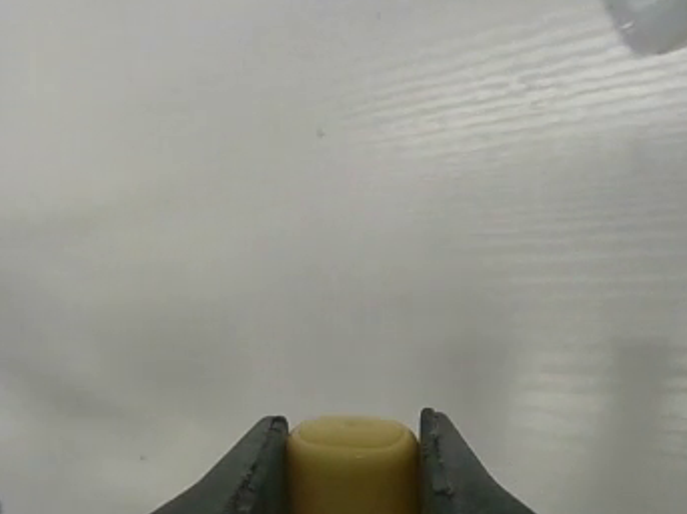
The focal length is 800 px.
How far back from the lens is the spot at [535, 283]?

20.9 centimetres

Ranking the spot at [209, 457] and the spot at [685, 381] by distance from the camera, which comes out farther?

The spot at [209, 457]

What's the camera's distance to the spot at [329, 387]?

26.2 centimetres

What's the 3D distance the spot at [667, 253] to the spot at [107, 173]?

21.4 centimetres

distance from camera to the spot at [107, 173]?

31.5 centimetres

